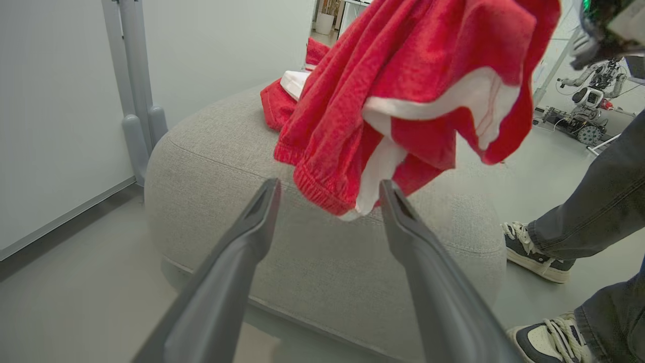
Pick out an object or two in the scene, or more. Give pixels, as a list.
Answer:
- person (599, 201)

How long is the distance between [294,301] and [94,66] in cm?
55.0

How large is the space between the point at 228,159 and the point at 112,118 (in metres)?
0.376

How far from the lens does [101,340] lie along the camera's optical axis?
0.380 m

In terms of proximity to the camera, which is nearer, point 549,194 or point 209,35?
point 209,35

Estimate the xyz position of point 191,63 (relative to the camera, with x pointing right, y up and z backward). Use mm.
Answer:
(-356, 297, -653)

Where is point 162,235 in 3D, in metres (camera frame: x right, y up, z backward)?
(-0.252, -0.097, -0.378)

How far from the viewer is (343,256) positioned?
302 mm

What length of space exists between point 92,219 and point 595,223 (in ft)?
3.975

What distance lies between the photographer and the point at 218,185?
1.046 feet

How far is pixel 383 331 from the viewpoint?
33.7 centimetres

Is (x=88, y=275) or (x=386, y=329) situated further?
(x=88, y=275)

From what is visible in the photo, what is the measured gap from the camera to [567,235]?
62.7cm

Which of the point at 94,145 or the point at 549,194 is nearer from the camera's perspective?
the point at 94,145

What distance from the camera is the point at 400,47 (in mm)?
144

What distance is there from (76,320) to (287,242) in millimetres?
422

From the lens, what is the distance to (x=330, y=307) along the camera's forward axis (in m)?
0.342

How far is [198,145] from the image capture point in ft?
1.105
